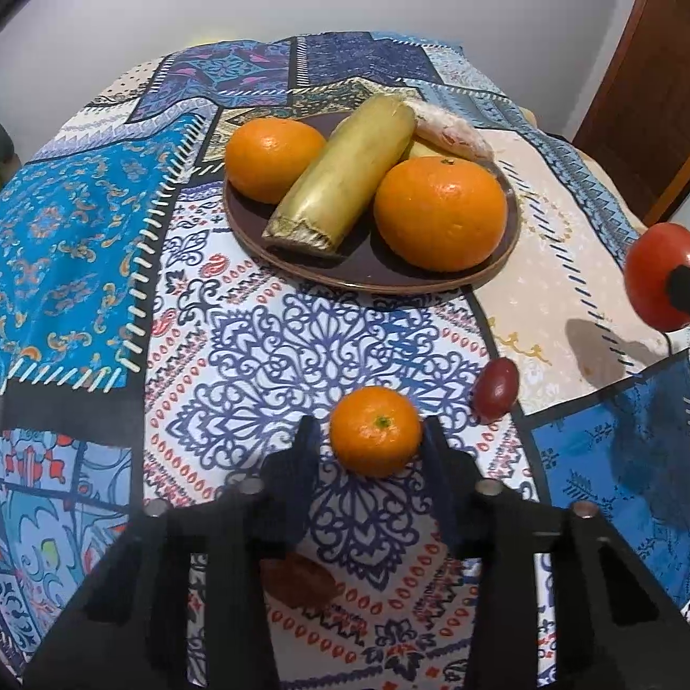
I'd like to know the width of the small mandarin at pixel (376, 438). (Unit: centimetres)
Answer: 3.3 centimetres
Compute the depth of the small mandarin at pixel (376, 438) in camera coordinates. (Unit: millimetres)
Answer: 104 millimetres
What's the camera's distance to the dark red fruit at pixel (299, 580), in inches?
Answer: 3.5 inches
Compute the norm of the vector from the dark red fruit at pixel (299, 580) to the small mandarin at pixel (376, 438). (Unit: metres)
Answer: 0.059 metres
